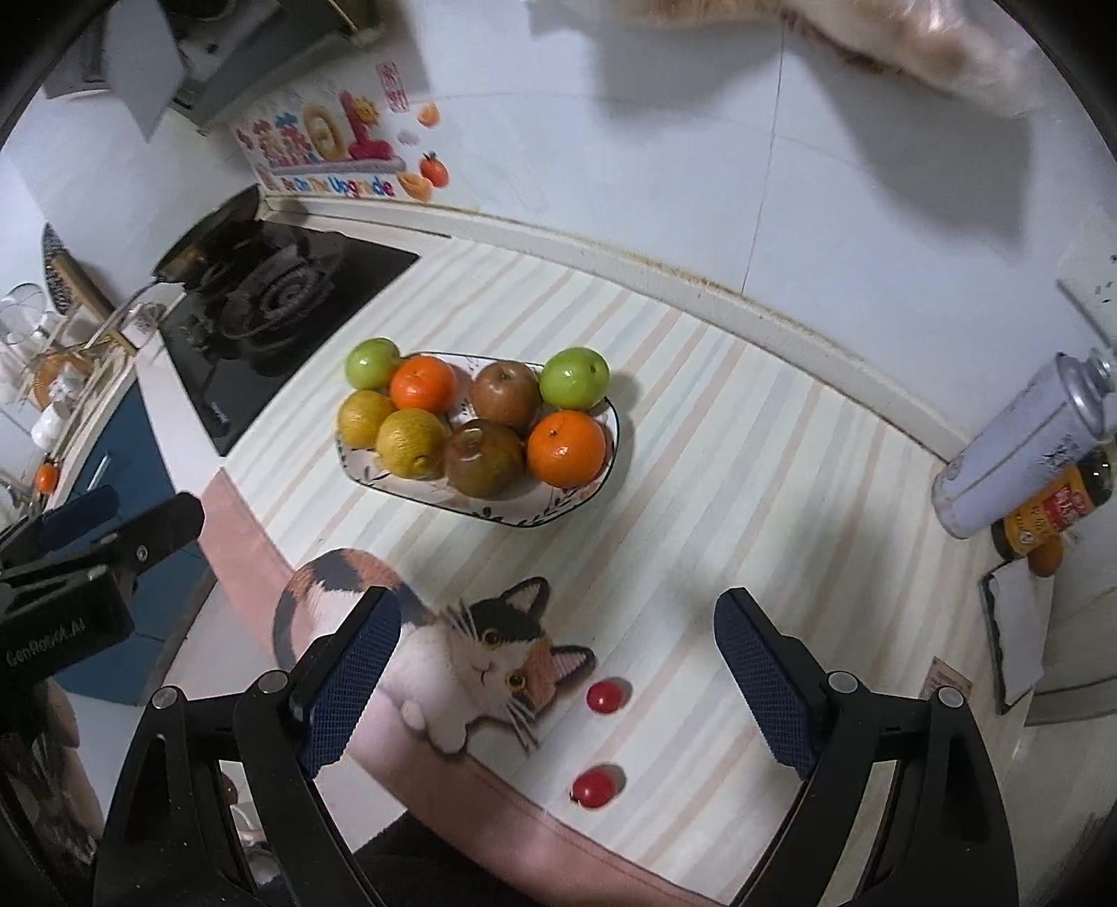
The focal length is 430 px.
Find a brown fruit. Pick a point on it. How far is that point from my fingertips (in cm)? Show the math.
Where the fingertips would meet: at (559, 593), depth ≈ 12.9 cm
Brown fruit: at (506, 388), depth ≈ 34.8 cm
Forward = object depth - fingertip depth = 34.8 - 12.9 = 21.9 cm
Right of the fingertips ≈ -4.1 cm
Down from the fingertips ≈ -10.6 cm
Distance = √(forward² + right² + down²) = √(21.9² + (-4.1)² + (-10.6)²) = 24.7 cm
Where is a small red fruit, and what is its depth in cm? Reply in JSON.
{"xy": [595, 788], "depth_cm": 24.6}
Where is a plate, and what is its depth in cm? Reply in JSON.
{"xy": [529, 505], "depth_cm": 36.0}
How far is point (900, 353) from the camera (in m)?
0.31
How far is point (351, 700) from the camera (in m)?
0.08
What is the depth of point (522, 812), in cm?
25.7
